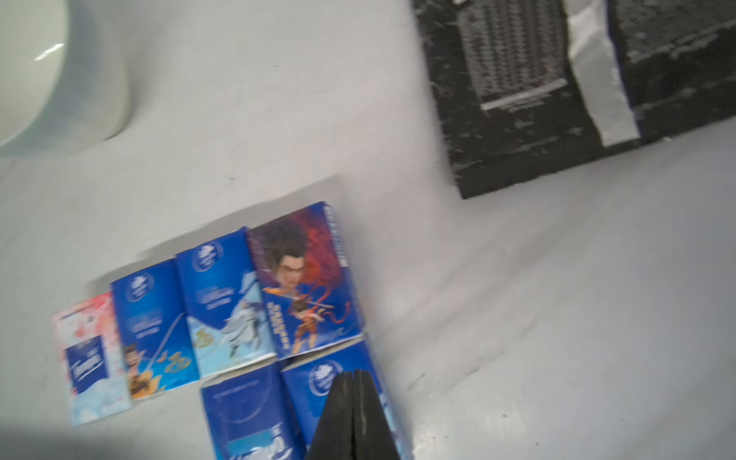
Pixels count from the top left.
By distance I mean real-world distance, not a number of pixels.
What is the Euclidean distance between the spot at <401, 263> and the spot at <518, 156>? Best guess: 8.7 cm.
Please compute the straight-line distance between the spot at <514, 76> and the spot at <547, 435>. 19.0 cm
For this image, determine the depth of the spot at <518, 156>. 15.5 cm, roughly.
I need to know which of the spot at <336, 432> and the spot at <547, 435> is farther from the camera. I'd go with the spot at <547, 435>.
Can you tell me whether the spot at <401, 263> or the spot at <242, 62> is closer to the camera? The spot at <401, 263>, it seems.
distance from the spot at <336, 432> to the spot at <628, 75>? Roughly 21.0 cm.
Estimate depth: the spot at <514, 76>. Its depth is about 16.1 cm.
